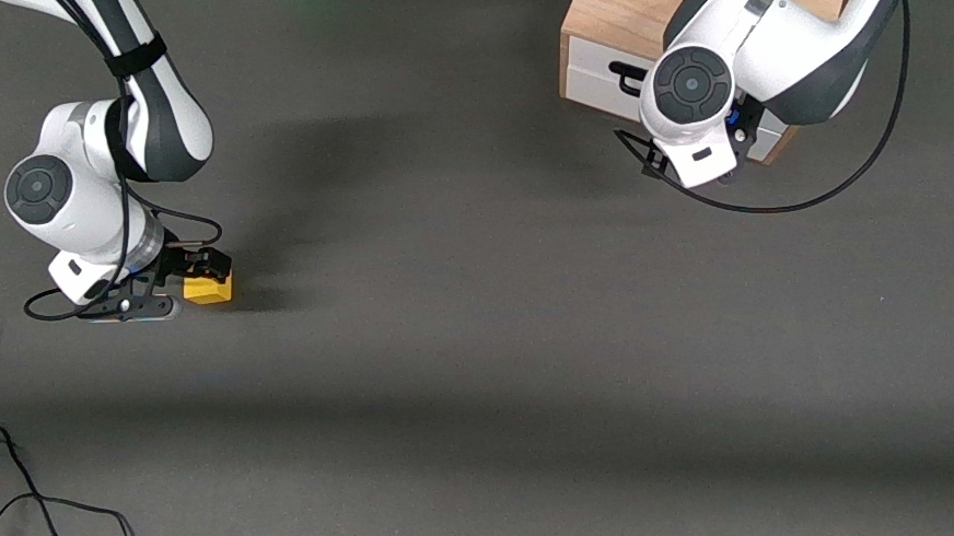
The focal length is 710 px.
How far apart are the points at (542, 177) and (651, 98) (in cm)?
47.4
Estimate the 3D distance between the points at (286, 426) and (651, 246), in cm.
58.3
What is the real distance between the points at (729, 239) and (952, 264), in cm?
31.8
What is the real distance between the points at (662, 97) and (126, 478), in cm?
89.0
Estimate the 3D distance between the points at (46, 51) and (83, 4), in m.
0.67
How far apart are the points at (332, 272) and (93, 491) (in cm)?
42.8
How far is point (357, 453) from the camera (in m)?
0.98
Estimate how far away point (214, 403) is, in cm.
100.6
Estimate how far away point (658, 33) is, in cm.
95.2
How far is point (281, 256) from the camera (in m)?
1.08
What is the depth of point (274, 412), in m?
1.00
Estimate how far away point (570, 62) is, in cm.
103.4
